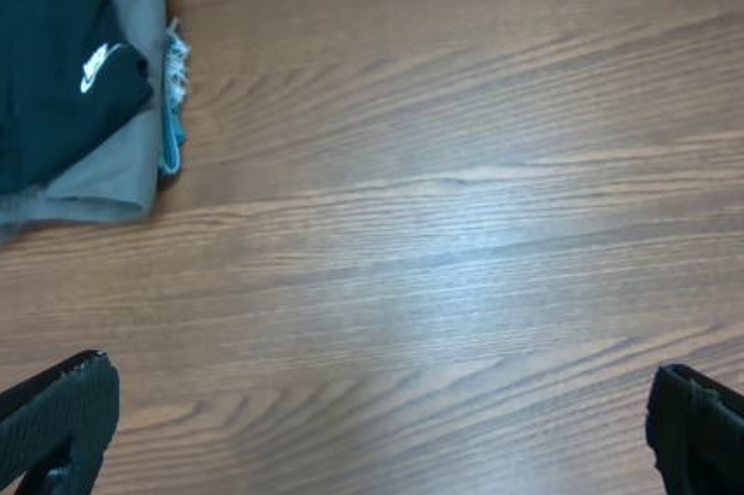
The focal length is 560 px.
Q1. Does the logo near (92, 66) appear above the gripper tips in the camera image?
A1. Yes.

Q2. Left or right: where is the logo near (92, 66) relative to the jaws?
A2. Left.

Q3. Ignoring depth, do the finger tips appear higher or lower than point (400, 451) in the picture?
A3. Higher.

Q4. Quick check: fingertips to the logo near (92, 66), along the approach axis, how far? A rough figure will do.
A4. Approx. 34 centimetres.

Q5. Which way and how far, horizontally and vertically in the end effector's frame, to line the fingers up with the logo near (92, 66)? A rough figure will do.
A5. 22 centimetres to the left, then 3 centimetres down.

